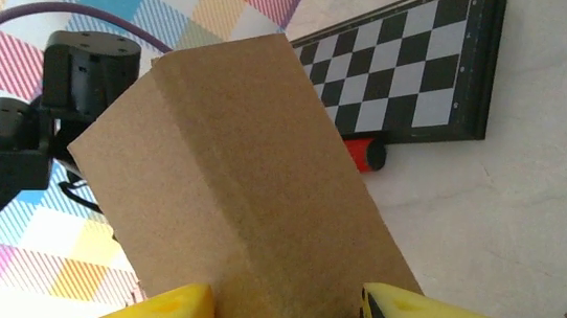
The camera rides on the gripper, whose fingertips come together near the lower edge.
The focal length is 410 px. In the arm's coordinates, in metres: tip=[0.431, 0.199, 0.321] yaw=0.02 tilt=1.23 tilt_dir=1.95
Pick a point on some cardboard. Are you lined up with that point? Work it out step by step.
Cardboard: at (220, 172)
Spot straight below the gripper: (286, 305)
Error right in the picture ≈ 0.003 m
Error up in the picture ≈ 0.024 m
Picture right, in the arm's axes = (cos(yaw), sin(yaw)) = (cos(0.02), sin(0.02)) = (1.000, 0.020)
Picture up, in the arm's axes = (-sin(yaw), cos(yaw)) = (-0.020, 1.000)
Move = error right × picture right + error up × picture up = 0.003 × (1.000, 0.020) + 0.024 × (-0.020, 1.000) = (0.003, 0.024) m
Target = tip + move = (0.431, 0.199) + (0.003, 0.024) = (0.434, 0.223) m
Distance to move = √(0.003² + 0.024²) = 0.024 m
Lined up (within 0.02 m)? 0.024 ≥ 0.02, so no
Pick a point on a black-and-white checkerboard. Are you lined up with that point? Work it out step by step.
Black-and-white checkerboard: at (390, 72)
Spot straight below the gripper: (286, 305)
Error right in the picture ≈ -0.082 m (measured parallel to the ground, though from here the point appears right of the landing spot)
Error up in the picture ≈ 0.330 m
Picture right, in the arm's axes = (cos(yaw), sin(yaw)) = (cos(0.02), sin(0.02)) = (1.000, 0.020)
Picture up, in the arm's axes = (-sin(yaw), cos(yaw)) = (-0.020, 1.000)
Move = error right × picture right + error up × picture up = -0.082 × (1.000, 0.020) + 0.330 × (-0.020, 1.000) = (-0.089, 0.328) m
Target = tip + move = (0.431, 0.199) + (-0.089, 0.328) = (0.342, 0.527) m
Distance to move = √((-0.089)² + 0.328²) = 0.340 m
Lined up (within 0.02 m)? 0.340 ≥ 0.02, so no
